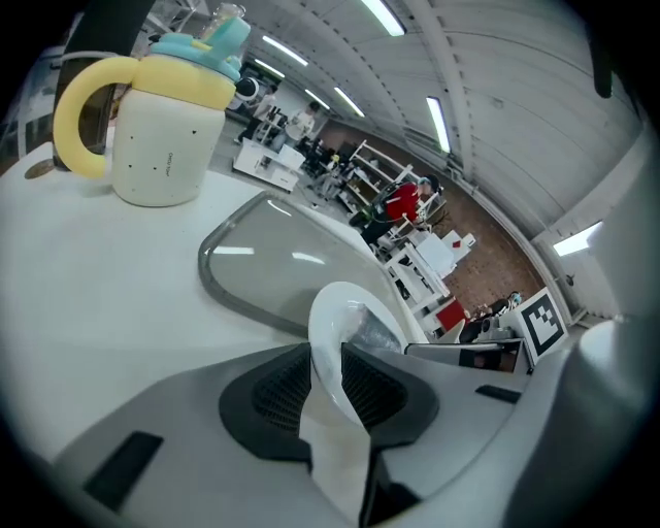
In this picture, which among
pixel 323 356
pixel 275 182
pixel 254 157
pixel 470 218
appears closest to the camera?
pixel 323 356

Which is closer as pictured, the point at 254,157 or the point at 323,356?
the point at 323,356

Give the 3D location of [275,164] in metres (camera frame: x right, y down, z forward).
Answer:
(-0.780, -1.522, 2.034)

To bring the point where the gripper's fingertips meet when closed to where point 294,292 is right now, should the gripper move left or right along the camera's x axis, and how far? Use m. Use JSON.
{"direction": "left", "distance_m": 0.045}

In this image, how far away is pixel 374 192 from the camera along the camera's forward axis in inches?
152.53

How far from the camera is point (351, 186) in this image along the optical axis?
4.223 metres

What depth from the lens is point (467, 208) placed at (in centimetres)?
268.2

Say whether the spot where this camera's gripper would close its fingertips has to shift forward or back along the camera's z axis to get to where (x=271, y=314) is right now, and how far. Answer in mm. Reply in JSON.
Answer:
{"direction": "forward", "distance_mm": 21}

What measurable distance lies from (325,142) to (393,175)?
3.984m

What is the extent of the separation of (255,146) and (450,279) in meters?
4.321

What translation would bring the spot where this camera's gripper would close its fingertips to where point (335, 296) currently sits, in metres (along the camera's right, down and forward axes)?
(-0.001, -0.026, 0.027)

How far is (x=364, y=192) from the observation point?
4.074 m

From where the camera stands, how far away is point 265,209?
0.234m

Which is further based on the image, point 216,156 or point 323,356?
point 216,156

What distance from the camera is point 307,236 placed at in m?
0.267

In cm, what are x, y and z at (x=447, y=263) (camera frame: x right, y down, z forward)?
(114.9, -2.5, 129.9)

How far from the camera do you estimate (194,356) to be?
7.6 centimetres

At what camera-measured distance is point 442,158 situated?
102.57 inches

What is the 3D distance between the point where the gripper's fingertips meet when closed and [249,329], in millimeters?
73

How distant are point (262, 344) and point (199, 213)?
0.163m

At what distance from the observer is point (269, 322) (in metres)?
0.129

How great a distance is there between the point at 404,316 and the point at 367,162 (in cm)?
487.7

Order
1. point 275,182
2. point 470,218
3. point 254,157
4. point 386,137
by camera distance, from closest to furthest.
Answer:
point 254,157, point 275,182, point 470,218, point 386,137

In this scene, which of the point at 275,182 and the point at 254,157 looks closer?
the point at 254,157

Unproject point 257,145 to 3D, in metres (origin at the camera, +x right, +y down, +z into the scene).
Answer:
(-1.026, -1.747, 1.824)

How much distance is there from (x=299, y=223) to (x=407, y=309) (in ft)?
1.047

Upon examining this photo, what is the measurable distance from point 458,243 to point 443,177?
184.6cm
